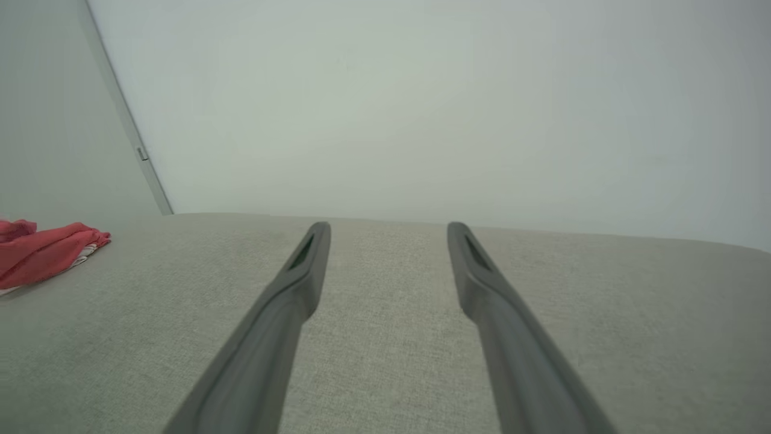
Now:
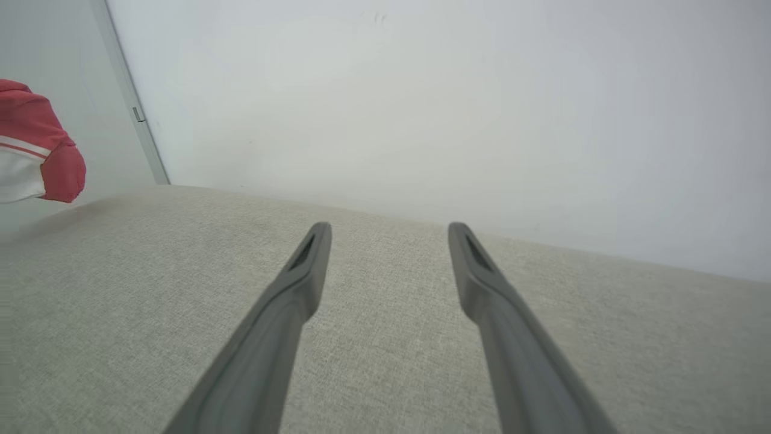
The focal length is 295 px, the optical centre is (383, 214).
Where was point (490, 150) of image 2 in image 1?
[449, 160]
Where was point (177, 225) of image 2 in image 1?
[208, 242]
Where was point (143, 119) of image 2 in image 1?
[146, 158]
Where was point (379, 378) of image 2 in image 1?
[380, 313]
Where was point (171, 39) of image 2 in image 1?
[172, 87]
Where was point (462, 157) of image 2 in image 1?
[428, 167]
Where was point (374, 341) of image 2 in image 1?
[375, 295]
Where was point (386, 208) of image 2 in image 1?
[371, 215]
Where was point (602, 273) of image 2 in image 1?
[528, 241]
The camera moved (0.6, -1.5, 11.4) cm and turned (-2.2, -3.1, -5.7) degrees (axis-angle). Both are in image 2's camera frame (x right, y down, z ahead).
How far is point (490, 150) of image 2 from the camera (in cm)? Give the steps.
In image 1: (449, 160)
Lens distortion: small
With the camera's turn undone = (449, 160) rotated by (2.2, 3.1, 5.7) degrees = (472, 155)
Shift in x = 472 - 490 = -18 px
Pixels from centre = 472 - 383 = 89 px
Depth = (focal length × move right - pixels from centre × move ahead) / shift = (295 × 0.6 - 89 × 11.4) / (-18) = (177 - 1014.6) / (-18) = -837.6 / (-18) = 46.5 cm
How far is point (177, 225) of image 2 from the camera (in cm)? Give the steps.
In image 1: (208, 242)
Lens distortion: small
With the camera's turn undone = (208, 242) rotated by (2.2, 3.1, 5.7) degrees = (228, 214)
Shift in x = 228 - 177 = 51 px
Pixels from centre = 228 - 383 = -155 px
Depth = (focal length × move right - pixels from centre × move ahead) / shift = (295 × 0.6 - (-155) × 11.4) / 51 = (177 - (-1767)) / 51 = 1944 / 51 = 38.1 cm
